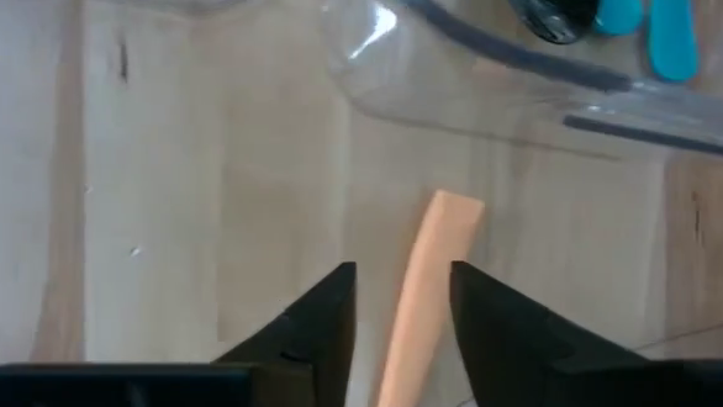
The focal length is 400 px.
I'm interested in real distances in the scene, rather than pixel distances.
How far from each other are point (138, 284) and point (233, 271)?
31 mm

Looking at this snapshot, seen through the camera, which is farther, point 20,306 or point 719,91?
point 719,91

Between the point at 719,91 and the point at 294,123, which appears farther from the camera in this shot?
the point at 719,91

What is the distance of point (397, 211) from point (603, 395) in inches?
4.08

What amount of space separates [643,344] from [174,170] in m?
0.20

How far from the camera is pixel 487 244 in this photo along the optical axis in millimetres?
153

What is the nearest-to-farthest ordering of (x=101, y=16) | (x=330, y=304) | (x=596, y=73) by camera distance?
(x=330, y=304) < (x=101, y=16) < (x=596, y=73)

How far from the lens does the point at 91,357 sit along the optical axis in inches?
5.34

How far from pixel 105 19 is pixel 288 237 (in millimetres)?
91

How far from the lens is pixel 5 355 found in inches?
5.18

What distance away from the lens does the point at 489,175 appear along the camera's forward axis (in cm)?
15.1

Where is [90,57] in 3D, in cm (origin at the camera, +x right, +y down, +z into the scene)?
(-8.6, -4.6, 12.9)

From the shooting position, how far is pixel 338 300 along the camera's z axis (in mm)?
80

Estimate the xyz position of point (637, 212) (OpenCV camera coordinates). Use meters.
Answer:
(0.115, 0.004, 0.162)

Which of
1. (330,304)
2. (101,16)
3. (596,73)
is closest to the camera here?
(330,304)

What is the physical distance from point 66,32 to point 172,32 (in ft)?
0.10

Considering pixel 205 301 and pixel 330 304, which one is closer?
pixel 330 304

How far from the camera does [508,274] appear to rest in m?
0.16

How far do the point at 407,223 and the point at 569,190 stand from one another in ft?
0.22

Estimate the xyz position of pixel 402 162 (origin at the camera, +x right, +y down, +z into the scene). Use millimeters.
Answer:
(15, -15, 146)

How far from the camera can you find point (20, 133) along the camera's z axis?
0.418ft

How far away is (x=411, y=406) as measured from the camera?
0.15 meters

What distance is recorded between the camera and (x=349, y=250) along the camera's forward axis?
0.15 m
